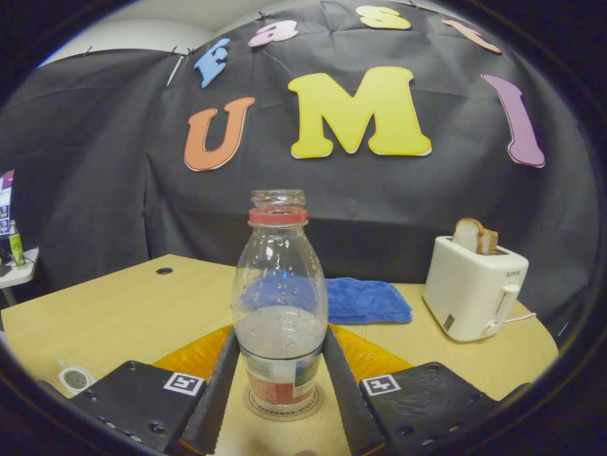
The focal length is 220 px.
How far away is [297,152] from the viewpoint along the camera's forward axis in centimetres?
59.2

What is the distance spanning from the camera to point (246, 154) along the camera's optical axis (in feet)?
2.14

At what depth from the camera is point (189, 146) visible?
75.9 cm

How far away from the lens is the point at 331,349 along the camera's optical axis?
0.10 metres

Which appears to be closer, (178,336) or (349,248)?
(178,336)

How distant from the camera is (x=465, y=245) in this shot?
1.063 ft

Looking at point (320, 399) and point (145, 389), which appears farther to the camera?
point (320, 399)

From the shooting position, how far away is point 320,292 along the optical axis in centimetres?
11.2

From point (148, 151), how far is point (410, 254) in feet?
3.67

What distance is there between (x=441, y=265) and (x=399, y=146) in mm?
327

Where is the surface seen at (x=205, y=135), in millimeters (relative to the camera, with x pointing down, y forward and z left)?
(-416, 730, 363)

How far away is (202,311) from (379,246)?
445mm

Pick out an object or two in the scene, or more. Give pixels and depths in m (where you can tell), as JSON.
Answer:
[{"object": "blue cloth", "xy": [364, 300], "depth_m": 0.403}, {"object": "water bottle", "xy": [280, 302]}, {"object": "small white socket", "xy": [75, 377]}, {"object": "white toaster", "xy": [475, 288]}, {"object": "wooden table", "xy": [135, 314], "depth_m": 0.315}, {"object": "round coaster", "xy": [284, 416]}]

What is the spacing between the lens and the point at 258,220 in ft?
0.34

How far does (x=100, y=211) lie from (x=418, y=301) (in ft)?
3.85

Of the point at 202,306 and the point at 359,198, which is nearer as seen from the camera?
the point at 202,306

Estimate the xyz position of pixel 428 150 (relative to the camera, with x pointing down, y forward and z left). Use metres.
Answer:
(-0.218, 0.448, -0.307)

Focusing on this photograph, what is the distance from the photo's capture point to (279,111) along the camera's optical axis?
0.60 meters
